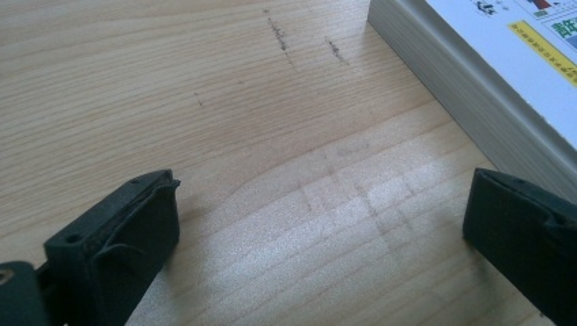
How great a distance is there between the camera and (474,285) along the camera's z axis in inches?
3.48

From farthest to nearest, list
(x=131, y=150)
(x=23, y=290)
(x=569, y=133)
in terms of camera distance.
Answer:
(x=131, y=150)
(x=569, y=133)
(x=23, y=290)

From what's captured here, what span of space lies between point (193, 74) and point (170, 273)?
8.1 cm

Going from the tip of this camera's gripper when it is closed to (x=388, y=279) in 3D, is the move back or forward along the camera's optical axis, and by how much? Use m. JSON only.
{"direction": "back", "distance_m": 0.023}

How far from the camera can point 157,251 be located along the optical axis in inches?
2.96

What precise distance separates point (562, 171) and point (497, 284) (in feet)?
0.125

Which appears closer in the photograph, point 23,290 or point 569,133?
point 23,290

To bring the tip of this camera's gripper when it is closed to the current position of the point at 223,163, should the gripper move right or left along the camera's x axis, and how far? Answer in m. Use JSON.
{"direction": "left", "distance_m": 0.034}

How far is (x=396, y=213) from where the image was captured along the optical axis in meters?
0.099

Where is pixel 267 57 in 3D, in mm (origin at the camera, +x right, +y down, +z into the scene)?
(-9, -46, 130)

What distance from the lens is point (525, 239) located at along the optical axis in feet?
0.208

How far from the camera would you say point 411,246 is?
0.308ft

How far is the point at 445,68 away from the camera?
10.8 centimetres

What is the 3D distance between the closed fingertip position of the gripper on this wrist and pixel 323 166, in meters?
0.008

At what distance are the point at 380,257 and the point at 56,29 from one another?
17.4 centimetres

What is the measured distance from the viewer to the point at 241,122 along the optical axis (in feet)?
0.377

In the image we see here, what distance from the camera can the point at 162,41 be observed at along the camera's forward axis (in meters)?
0.135

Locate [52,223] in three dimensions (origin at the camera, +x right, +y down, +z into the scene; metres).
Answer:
(-0.079, 0.021, 0.098)

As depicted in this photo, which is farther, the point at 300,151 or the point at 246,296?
the point at 300,151

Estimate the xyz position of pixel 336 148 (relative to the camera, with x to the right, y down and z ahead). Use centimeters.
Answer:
(1.8, -0.5, 11.0)

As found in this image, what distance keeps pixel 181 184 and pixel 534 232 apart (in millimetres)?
99

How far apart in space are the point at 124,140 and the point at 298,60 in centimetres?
7.8

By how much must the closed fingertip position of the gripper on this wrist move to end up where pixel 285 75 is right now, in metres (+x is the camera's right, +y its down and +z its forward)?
(-0.012, -0.044, 0.013)

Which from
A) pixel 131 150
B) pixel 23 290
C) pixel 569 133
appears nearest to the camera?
pixel 23 290

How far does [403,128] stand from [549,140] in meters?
0.043

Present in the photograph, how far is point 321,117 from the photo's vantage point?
11.6 cm

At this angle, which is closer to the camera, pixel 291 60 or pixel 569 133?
pixel 569 133
